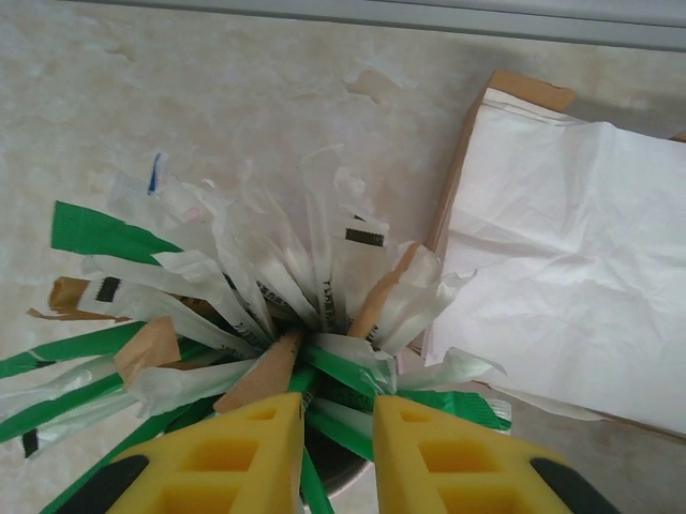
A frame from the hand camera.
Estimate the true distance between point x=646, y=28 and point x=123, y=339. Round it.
About 0.48 m, straight-line.

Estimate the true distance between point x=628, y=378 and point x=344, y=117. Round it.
About 0.28 m, straight-line.

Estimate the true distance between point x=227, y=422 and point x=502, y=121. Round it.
About 0.30 m, straight-line.

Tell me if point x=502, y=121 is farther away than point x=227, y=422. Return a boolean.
true

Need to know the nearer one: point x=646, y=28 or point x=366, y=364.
Point x=366, y=364, by the look of it.

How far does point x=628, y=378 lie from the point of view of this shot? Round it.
About 0.27 m from the camera.

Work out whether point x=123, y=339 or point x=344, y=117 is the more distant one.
Point x=344, y=117 lies farther out.

